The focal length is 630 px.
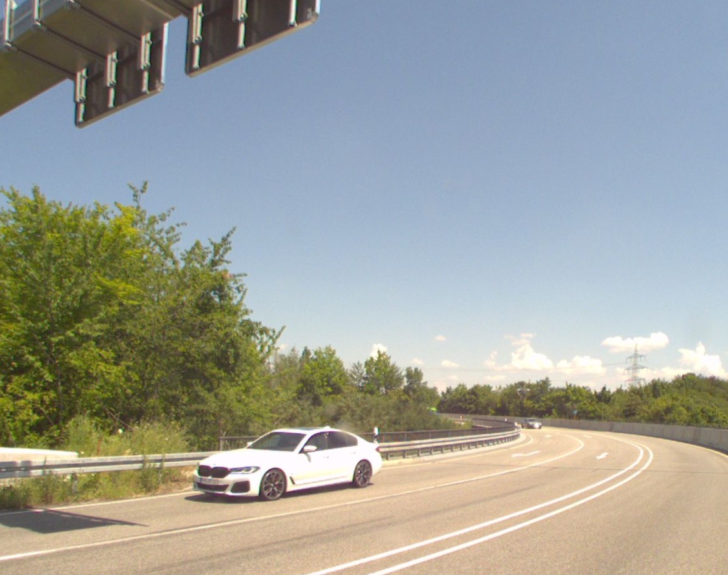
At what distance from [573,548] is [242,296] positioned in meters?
24.3

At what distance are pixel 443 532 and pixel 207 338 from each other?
1464cm

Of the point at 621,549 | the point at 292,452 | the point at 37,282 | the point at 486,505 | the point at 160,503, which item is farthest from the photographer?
the point at 37,282

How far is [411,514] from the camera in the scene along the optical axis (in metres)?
10.4

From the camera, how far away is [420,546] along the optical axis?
24.4 ft

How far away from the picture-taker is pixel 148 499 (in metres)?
13.6

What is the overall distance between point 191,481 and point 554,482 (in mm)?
9361

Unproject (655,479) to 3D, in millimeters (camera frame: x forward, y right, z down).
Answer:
(16222, 8310, 5264)

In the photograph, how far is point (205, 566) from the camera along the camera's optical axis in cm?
680

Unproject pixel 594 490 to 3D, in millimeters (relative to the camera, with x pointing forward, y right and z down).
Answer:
(13882, 5563, 4711)

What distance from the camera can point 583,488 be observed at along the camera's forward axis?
14.2 meters

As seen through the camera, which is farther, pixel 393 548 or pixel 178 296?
pixel 178 296

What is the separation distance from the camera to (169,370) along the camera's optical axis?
23705mm

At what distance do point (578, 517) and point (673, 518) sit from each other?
1624 mm

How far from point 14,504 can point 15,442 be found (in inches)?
241

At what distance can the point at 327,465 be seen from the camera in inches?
552

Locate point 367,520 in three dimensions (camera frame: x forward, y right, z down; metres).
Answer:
(9.85, 0.06, 3.74)

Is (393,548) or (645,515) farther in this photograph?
(645,515)

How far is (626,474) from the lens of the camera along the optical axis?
18186 mm

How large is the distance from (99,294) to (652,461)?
20.8 m

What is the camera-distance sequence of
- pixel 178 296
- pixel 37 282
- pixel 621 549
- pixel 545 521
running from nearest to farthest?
1. pixel 621 549
2. pixel 545 521
3. pixel 37 282
4. pixel 178 296

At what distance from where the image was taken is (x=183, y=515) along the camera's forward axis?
1108cm

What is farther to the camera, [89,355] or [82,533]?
[89,355]
